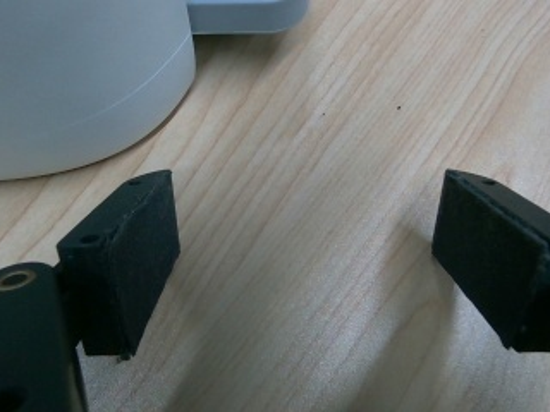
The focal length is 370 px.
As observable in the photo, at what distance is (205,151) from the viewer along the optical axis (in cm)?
11.8

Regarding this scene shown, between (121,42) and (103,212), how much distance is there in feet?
0.14

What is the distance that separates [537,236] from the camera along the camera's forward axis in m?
0.06

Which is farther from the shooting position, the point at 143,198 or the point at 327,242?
the point at 327,242

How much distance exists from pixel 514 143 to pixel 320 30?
0.261 ft

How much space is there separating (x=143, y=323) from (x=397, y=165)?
8.5 centimetres

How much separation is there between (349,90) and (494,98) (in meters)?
0.05

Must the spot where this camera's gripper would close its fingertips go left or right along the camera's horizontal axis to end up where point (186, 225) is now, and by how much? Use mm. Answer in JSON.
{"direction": "left", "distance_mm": 37}

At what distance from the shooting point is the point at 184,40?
105 millimetres

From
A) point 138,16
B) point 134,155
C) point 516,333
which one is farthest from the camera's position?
point 134,155

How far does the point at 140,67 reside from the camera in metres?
0.10

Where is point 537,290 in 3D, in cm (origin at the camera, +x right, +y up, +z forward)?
(4.4, -1.4, 6.1)

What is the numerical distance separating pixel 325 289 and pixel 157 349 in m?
0.04

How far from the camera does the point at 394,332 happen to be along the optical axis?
95 mm

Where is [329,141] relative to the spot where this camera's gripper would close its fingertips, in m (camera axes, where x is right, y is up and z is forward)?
(0.005, 0.023, 0.008)

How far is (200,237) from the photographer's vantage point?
0.11 m

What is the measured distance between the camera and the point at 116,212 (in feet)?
0.23

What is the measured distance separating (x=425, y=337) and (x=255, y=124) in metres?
0.08

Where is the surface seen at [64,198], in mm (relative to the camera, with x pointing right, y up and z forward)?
(-63, 2, 112)

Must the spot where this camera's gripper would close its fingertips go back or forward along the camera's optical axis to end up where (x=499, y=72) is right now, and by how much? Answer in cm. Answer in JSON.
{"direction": "forward", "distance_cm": 2.0}

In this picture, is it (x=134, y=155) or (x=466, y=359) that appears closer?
(x=466, y=359)

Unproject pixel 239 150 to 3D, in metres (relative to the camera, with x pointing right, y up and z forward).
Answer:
(-0.011, 0.018, 0.118)

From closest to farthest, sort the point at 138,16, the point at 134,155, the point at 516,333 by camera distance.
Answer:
1. the point at 516,333
2. the point at 138,16
3. the point at 134,155

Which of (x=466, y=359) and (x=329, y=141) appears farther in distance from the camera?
(x=329, y=141)

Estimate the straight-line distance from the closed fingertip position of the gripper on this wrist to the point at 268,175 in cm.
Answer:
1.8

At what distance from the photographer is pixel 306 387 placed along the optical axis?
0.294 feet

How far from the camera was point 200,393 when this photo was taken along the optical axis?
0.293ft
